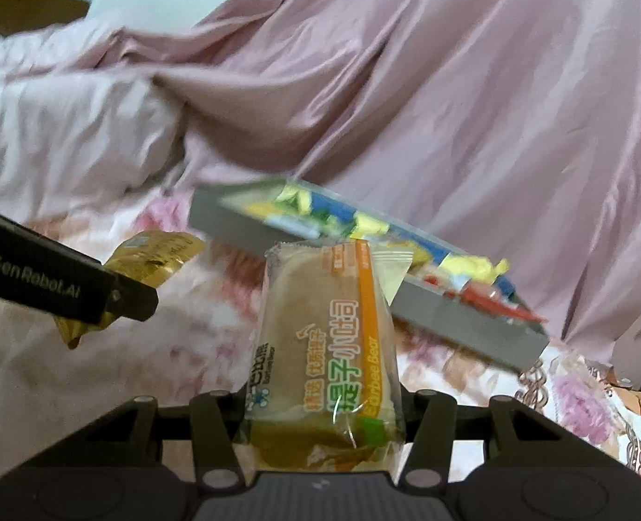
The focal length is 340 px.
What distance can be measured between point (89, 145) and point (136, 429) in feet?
1.225

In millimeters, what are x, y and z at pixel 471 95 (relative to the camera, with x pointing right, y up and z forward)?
(283, 321, 558)

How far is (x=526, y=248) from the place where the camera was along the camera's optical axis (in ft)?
1.865

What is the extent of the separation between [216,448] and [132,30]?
0.641 meters

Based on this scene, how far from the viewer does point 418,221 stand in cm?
59.6

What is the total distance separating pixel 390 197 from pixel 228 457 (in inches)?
23.24

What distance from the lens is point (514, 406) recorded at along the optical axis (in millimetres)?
76

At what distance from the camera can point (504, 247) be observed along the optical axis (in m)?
0.576

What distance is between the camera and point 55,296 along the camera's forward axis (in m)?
0.080

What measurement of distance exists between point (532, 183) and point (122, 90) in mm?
648

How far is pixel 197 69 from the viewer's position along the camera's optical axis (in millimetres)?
396

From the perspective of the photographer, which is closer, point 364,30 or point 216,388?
point 216,388

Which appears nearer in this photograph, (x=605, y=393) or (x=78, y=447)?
(x=78, y=447)

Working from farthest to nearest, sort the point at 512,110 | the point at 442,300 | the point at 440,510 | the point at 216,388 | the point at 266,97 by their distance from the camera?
the point at 512,110, the point at 266,97, the point at 442,300, the point at 216,388, the point at 440,510

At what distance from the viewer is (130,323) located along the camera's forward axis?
0.810 feet

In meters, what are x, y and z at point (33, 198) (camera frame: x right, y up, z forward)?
(-0.294, 0.074, 0.259)

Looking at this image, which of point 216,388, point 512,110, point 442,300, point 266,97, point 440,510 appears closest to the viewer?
point 440,510

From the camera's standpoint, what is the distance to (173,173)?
49.3 cm

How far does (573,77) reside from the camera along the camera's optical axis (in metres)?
0.427

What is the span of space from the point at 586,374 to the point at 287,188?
0.494 meters

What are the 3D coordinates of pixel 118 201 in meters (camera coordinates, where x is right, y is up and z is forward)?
(-0.274, 0.086, 0.407)

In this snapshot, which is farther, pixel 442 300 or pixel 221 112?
pixel 221 112

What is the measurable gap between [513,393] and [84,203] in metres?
0.500
